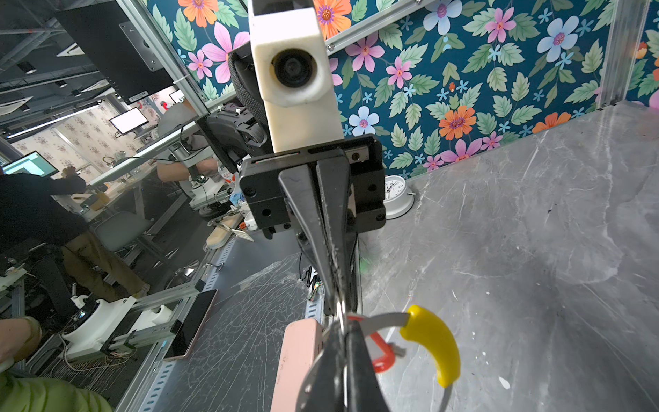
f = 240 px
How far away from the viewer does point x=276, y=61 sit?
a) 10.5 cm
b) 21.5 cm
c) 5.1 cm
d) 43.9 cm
a
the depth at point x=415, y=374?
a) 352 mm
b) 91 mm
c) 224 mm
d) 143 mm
a
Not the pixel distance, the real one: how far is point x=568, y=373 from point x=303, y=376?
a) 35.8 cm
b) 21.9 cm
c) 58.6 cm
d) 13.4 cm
a
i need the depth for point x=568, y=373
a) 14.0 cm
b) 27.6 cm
b
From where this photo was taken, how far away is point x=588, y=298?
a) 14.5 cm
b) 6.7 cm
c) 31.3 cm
c
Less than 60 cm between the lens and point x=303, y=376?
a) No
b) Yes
b
